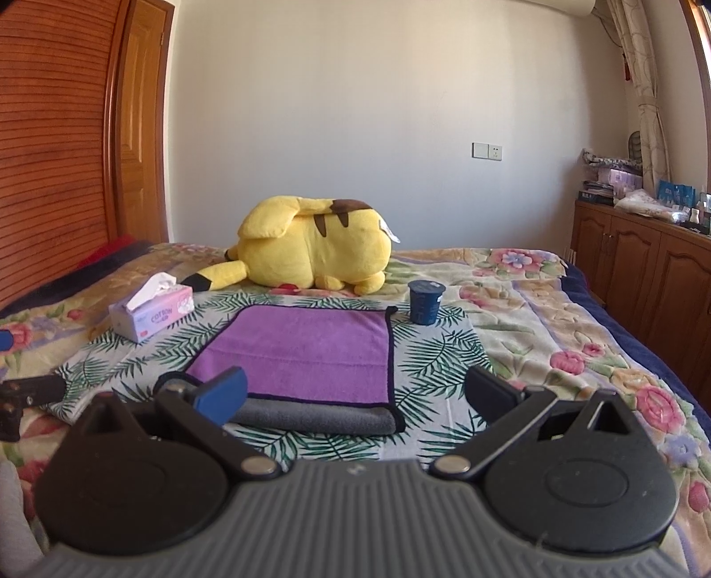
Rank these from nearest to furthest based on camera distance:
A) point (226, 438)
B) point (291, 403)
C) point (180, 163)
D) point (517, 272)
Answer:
1. point (226, 438)
2. point (291, 403)
3. point (517, 272)
4. point (180, 163)

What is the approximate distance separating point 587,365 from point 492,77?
5.145 feet

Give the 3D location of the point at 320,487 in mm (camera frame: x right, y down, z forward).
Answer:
(-7, 34, 50)

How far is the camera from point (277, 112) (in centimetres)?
153.6

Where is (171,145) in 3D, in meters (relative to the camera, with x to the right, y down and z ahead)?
(-1.142, -0.899, 1.637)

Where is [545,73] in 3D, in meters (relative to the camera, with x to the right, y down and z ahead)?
(1.025, -1.196, 1.277)

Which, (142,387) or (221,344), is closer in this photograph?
(142,387)

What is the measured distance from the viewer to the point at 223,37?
1.37m

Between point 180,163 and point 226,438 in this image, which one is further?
point 180,163

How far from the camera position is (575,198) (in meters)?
1.50

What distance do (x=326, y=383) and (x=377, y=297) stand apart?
367mm

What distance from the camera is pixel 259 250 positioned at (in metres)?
0.73

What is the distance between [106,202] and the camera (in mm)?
789

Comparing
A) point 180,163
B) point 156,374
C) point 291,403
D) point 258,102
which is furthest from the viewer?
point 180,163

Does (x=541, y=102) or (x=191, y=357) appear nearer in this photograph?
(x=191, y=357)

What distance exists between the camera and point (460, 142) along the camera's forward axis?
1.50 metres

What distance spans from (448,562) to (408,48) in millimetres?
1860

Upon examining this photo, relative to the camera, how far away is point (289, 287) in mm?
745

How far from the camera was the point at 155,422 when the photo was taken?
0.248 feet

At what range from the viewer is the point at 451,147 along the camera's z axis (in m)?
1.52

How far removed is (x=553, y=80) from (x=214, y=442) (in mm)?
2034

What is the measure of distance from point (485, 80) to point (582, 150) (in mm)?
665
